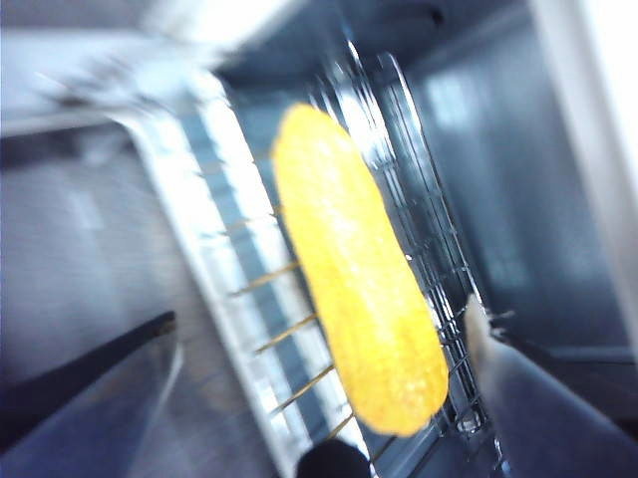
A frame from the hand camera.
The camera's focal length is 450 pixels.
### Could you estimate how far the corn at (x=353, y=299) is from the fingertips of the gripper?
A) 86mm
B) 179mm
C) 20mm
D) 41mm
D) 41mm

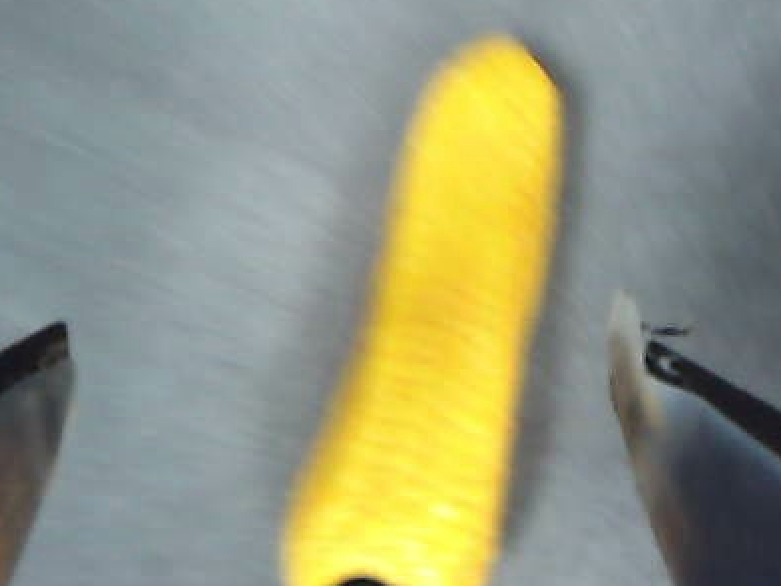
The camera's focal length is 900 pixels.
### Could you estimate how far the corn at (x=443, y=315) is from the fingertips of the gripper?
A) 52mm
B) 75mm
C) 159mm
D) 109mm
B) 75mm

